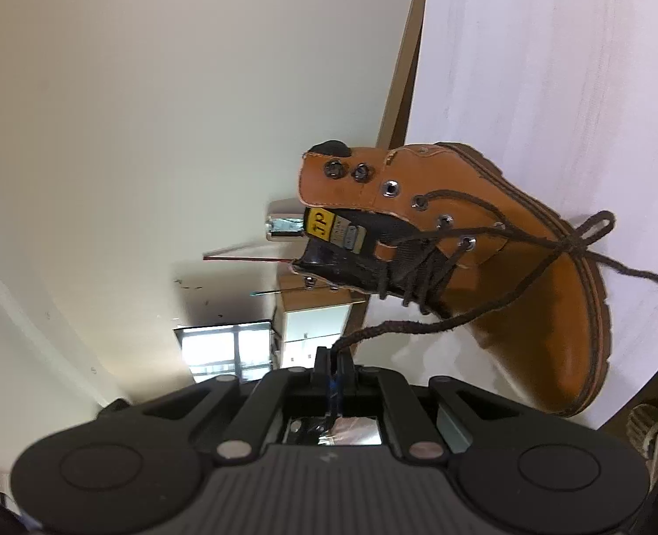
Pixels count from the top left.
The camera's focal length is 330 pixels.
[request] Which is closer to the camera if you compare pixel (451,138) and pixel (141,339)?
[reply] Pixel (451,138)
[request] How far back from the boot at (527,289) is pixel (316,220) along the optical axis? In m, please.
[reply] 0.06 meters
[request] pixel (291,360) or the table at (548,92) nearer to camera
[reply] The table at (548,92)
[request] What distance separates pixel (96,213) from the camera? In m, please.
[reply] 1.44 meters
